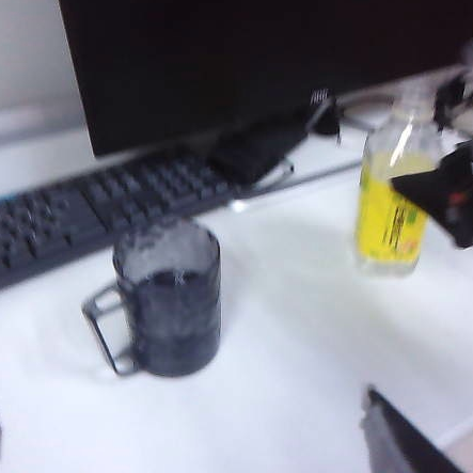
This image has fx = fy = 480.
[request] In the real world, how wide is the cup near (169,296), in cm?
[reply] 8.9
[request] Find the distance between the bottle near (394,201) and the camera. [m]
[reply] 0.396
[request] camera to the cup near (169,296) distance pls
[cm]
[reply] 32.1
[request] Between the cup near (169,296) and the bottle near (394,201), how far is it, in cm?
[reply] 20.2
